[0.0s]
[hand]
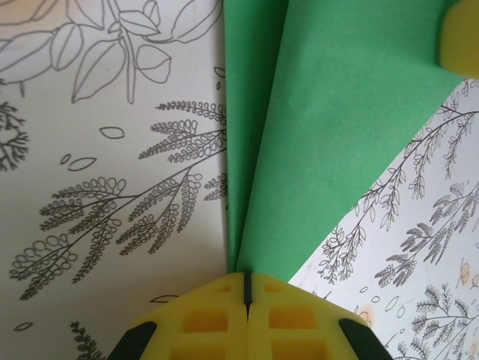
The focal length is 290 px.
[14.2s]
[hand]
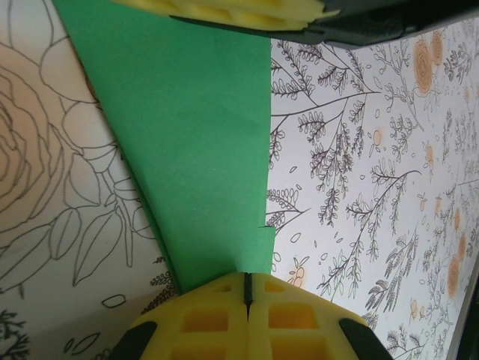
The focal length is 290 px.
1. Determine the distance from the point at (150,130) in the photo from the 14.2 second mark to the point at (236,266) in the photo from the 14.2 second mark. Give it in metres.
0.051 metres
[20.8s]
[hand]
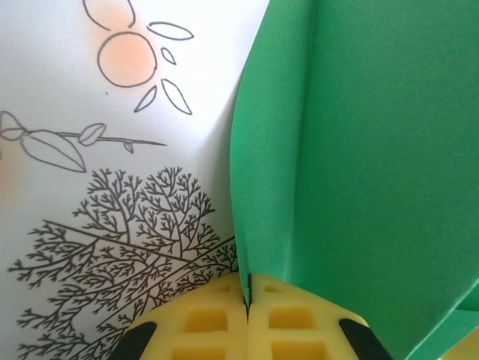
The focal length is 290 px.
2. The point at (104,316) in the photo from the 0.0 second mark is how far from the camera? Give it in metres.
0.076 metres
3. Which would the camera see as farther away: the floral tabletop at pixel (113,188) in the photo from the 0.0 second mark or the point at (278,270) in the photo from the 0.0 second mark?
the point at (278,270) in the photo from the 0.0 second mark
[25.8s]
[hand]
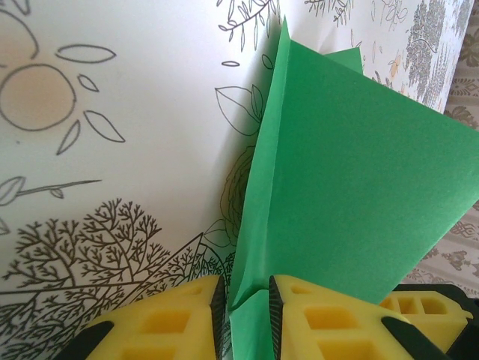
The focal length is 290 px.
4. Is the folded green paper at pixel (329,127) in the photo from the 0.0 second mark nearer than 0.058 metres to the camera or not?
nope
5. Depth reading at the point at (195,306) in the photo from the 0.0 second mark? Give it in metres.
0.070 metres
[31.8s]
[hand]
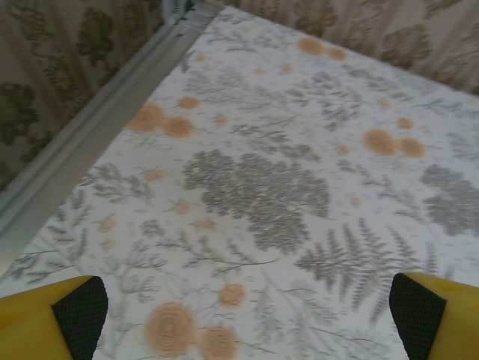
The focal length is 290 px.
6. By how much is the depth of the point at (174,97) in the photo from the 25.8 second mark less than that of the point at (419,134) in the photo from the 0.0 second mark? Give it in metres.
0.065 metres
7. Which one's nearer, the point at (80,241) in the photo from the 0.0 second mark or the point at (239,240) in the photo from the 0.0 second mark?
the point at (80,241) in the photo from the 0.0 second mark
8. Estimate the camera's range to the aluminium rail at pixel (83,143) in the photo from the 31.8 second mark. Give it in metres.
0.312 metres
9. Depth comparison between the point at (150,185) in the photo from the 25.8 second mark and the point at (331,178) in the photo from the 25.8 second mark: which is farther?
the point at (331,178) in the photo from the 25.8 second mark
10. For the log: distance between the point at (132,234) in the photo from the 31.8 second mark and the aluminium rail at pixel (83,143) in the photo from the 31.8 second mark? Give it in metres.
0.123 metres
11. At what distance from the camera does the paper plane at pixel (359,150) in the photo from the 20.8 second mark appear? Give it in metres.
0.091 metres
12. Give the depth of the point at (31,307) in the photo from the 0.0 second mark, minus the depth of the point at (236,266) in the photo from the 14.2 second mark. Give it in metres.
-0.029 metres
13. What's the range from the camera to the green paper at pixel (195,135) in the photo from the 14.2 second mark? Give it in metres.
0.084 metres
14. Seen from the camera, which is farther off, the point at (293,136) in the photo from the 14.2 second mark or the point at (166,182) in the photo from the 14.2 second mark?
the point at (293,136) in the photo from the 14.2 second mark
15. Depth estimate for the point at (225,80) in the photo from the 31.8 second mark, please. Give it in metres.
0.378 metres
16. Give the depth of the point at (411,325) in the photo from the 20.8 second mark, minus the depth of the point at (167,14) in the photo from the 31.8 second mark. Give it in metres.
-0.389 metres
